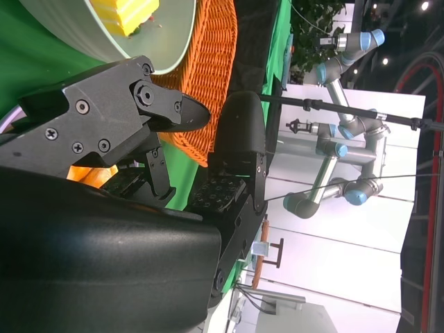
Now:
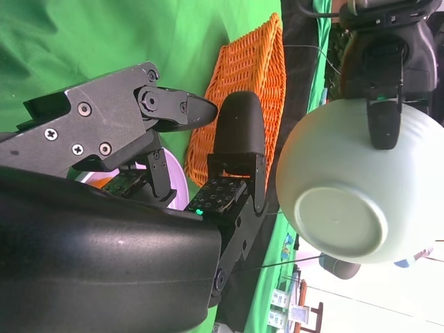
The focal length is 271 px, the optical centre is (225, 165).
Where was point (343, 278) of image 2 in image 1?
[302, 217]
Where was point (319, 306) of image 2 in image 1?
[280, 242]
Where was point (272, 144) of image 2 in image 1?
[225, 89]
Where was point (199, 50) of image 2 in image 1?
out of view
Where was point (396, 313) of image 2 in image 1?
[348, 244]
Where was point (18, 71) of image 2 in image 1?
out of view
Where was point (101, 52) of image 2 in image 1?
out of view
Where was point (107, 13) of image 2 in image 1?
out of view
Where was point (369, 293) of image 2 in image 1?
[327, 230]
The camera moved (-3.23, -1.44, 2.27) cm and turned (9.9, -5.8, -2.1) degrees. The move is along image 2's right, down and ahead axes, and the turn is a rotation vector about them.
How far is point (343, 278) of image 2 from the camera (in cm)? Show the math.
In image 1: (302, 217)
Lens distortion: small
Corrected for the turn = (302, 217) rotated by (-9.9, 5.8, 2.1) degrees = (335, 274)
Parallax in x = 335 - 343 = -8 px, too small to triangulate
Estimated depth ≈ 137.4 cm
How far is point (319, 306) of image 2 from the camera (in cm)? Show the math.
In image 1: (280, 242)
Lens distortion: small
Corrected for the turn = (280, 242) rotated by (-9.9, 5.8, 2.1) degrees = (310, 302)
Parallax in x = 310 - 319 = -9 px, too small to triangulate
Estimated depth ≈ 105.9 cm
